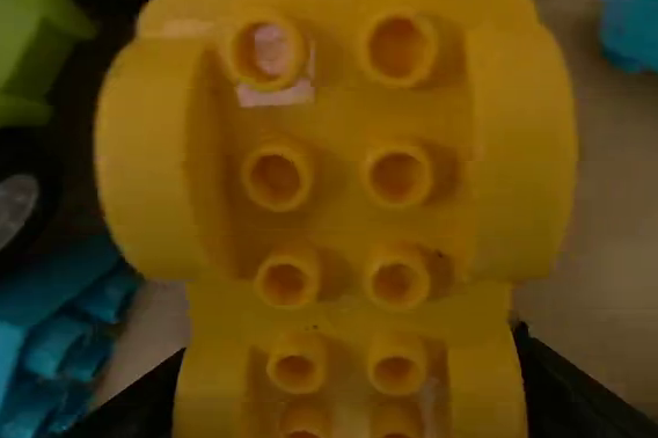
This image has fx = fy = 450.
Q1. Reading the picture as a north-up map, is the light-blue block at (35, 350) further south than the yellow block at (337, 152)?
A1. Yes.

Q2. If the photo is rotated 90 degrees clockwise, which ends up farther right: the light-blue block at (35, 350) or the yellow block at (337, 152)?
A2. The yellow block.

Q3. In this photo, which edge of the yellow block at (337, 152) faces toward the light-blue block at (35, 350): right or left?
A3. Left.

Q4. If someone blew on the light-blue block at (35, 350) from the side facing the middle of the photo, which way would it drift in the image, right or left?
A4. Left.

